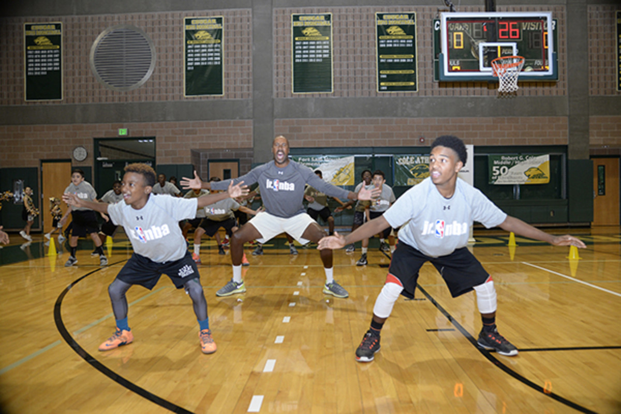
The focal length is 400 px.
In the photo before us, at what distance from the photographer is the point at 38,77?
13547 mm

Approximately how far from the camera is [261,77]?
13.2 metres

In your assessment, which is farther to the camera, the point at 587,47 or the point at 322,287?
the point at 587,47

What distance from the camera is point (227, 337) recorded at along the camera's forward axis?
3600 mm

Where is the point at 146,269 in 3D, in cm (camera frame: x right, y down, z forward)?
(-139, 53, 335)

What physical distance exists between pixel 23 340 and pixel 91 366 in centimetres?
109

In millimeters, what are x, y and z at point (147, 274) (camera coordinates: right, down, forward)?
(-1383, 572, 3361)

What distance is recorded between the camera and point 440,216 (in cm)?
292

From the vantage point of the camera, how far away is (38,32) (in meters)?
13.5

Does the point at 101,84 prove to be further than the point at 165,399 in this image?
Yes

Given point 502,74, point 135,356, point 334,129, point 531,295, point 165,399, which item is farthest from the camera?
point 334,129

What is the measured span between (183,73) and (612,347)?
1331cm

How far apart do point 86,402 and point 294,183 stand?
10.8 feet

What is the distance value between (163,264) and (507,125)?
1292cm

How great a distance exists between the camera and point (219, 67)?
13211 millimetres

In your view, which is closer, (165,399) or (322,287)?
(165,399)

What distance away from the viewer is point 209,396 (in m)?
2.48

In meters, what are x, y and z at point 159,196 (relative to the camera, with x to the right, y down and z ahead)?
(-1.27, -0.09, 3.34)

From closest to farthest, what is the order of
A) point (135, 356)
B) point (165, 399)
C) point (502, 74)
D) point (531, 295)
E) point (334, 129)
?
point (165, 399)
point (135, 356)
point (531, 295)
point (502, 74)
point (334, 129)

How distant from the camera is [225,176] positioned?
1552 cm

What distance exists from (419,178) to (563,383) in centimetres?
1106

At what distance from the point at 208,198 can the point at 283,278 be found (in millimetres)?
3379

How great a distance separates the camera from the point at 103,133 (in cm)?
1351
